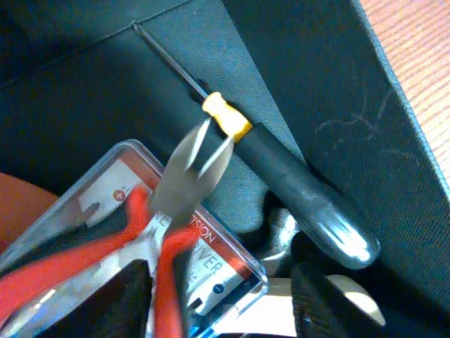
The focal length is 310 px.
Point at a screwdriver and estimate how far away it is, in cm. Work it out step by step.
Pixel: (328, 219)
Opposite edges: (133, 23), (371, 262)
Span in pixels = sqrt((371 - 133)^2 + (262 - 23)^2) = 337 px
Actual span: about 15.1 cm
Depth = focal length * actual span / span in pixels = 310 * 15.1 / 337 = 13.9 cm
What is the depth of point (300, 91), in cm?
12.7
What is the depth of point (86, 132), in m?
0.14
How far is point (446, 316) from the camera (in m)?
0.11
